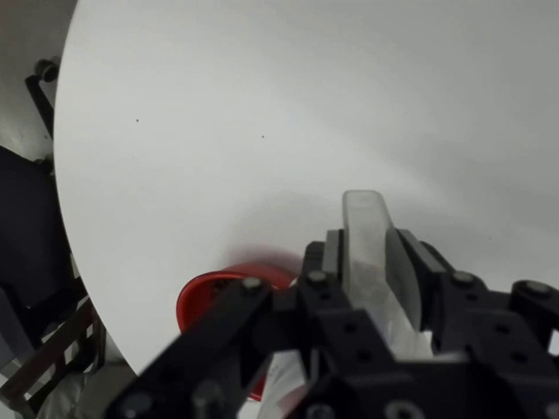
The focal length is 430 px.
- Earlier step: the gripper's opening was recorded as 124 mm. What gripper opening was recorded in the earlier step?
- The recorded gripper opening was 124 mm.
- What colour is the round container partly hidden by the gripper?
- Red
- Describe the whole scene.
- A black gripper reaches in from the bottom of the view over a white surface with a curved edge. A rounded container sits partly hidden behind the gripper. Beyond the table's edge on the left are the floor and some dark furniture.
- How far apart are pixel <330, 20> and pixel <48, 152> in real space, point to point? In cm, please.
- 173.8 cm
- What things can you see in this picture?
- A white table with a curved edge, a red round container, black gripper parts with a pale fingertip or pad, and some dark furniture beside the table.
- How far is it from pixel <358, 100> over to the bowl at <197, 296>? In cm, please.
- 23.7 cm
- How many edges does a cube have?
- Twelve edges
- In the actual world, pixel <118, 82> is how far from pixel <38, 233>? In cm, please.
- 77.4 cm
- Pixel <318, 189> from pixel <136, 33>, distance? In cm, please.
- 18.7 cm
